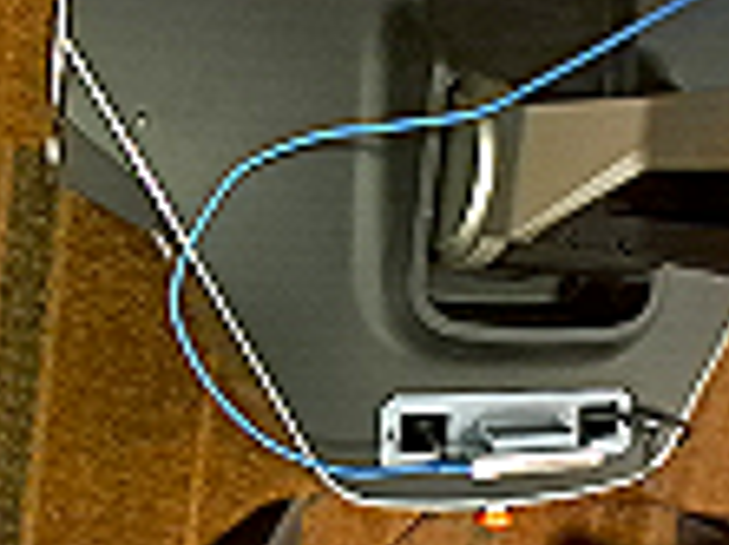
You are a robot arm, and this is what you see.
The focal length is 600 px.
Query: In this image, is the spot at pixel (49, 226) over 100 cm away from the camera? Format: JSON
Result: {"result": false}
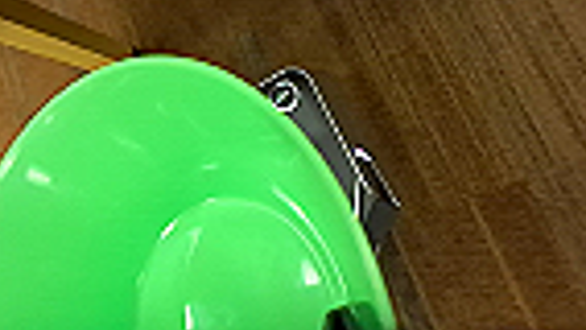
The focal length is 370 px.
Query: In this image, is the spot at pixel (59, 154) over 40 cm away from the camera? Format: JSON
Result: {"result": false}
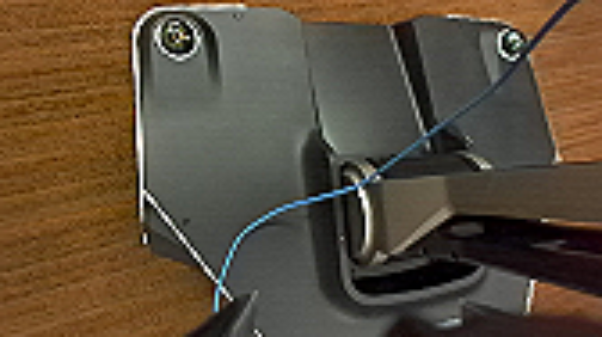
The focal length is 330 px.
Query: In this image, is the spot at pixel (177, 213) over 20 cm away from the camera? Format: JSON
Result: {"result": true}
